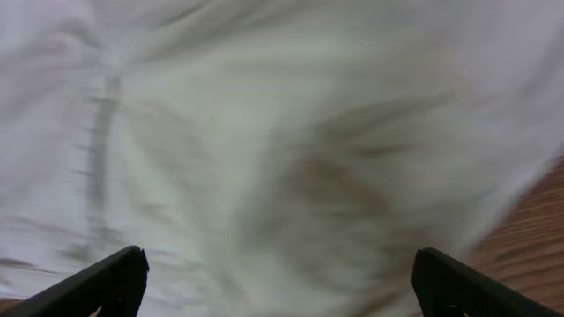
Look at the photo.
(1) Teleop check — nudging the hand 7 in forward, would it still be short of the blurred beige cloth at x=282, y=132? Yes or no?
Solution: no
